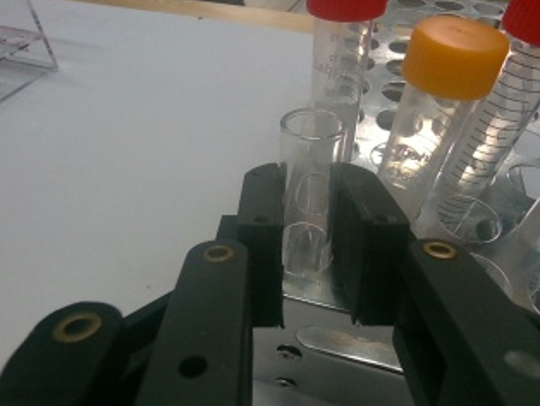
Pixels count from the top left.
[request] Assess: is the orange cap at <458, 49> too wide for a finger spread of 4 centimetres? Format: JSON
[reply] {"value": false}
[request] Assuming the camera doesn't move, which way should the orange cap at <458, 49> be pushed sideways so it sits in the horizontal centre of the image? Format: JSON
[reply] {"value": "left"}
